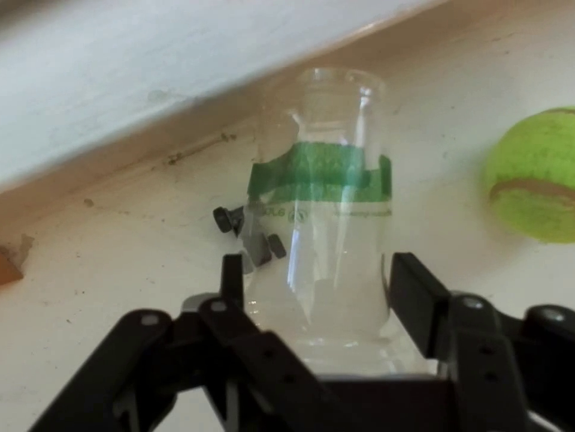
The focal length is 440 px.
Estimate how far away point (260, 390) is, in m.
0.085
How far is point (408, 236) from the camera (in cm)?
23.7
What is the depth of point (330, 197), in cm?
17.9
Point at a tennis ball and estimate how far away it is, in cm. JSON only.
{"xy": [554, 176], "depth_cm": 18.1}
